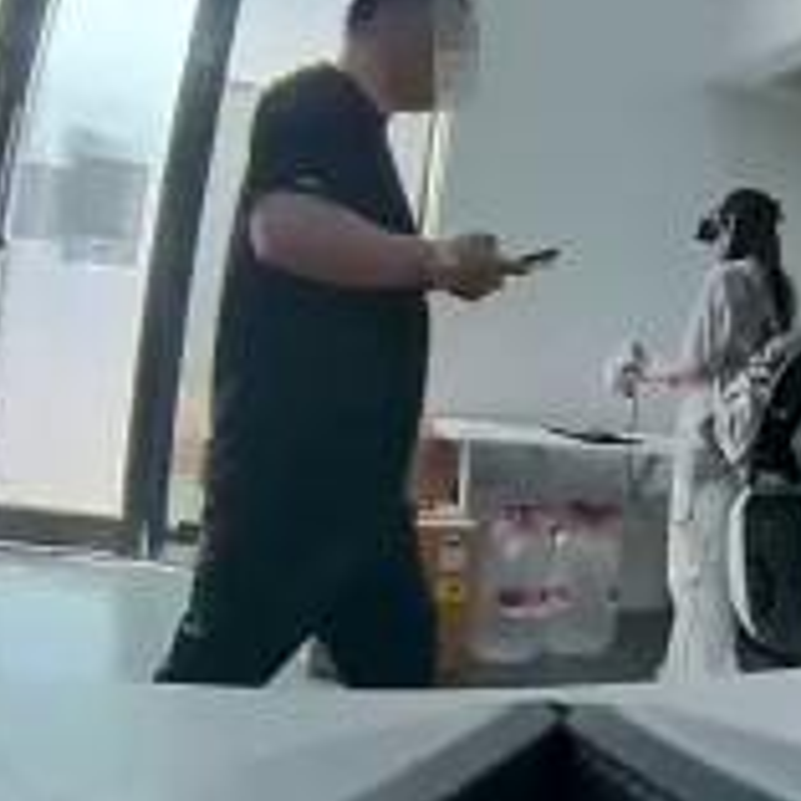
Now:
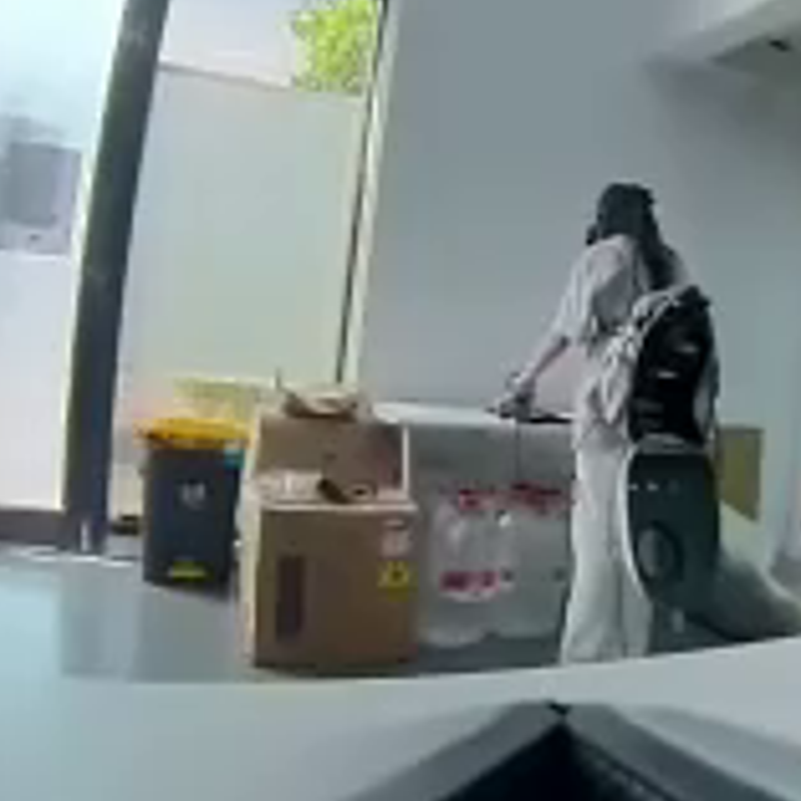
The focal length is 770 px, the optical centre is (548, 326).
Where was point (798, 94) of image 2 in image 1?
out of view
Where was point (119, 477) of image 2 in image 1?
[179, 485]
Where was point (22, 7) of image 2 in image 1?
[92, 24]
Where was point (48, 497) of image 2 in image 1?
[109, 503]
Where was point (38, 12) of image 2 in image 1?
[107, 29]
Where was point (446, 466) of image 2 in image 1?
[502, 483]
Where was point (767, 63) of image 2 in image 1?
out of view
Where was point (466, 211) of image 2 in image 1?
[527, 230]
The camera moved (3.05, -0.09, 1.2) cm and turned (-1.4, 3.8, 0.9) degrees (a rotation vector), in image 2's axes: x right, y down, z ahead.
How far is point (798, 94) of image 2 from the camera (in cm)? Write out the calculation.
Same point in image 1: out of view, so can't triangulate
Estimated depth ≈ 362.5 cm
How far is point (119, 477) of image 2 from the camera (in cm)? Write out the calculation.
Same point in image 1: (179, 485)
Lens distortion: too large to triangulate
Estimated depth ≈ 266.0 cm
